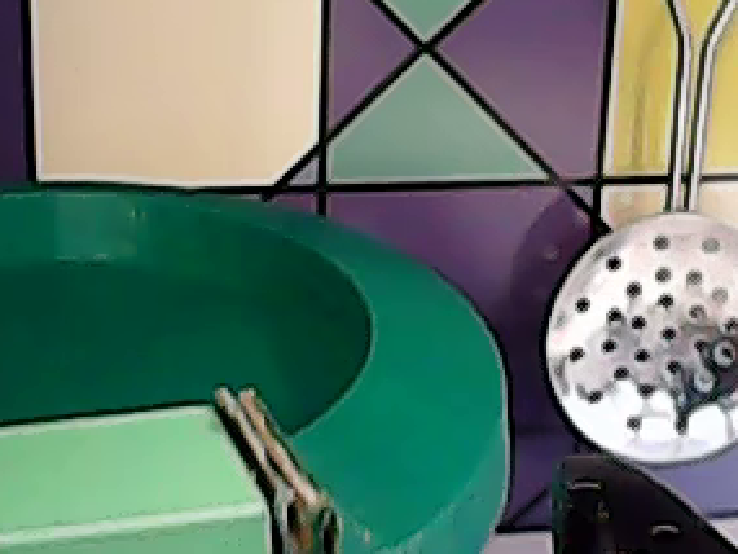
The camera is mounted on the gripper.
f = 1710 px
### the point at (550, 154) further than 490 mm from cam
no

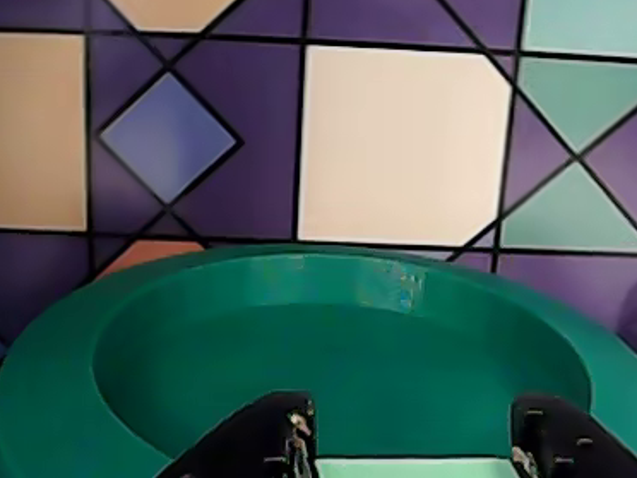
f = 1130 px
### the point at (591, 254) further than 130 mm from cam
yes

